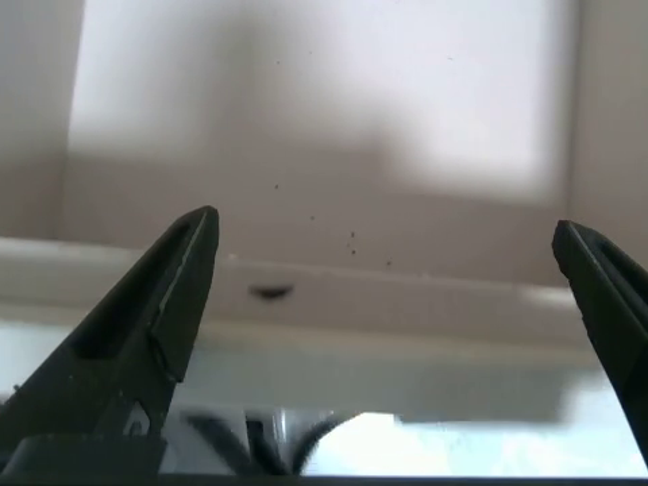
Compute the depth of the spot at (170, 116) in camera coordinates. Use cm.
~30.6 centimeters
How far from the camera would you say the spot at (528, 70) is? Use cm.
~30.9 centimeters
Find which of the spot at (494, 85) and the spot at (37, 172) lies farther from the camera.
the spot at (494, 85)
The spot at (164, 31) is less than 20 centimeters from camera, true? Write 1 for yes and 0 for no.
0
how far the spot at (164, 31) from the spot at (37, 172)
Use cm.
~12.3 centimeters
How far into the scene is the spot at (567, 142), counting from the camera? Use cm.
~30.9 centimeters
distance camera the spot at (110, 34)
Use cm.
~30.5 centimeters
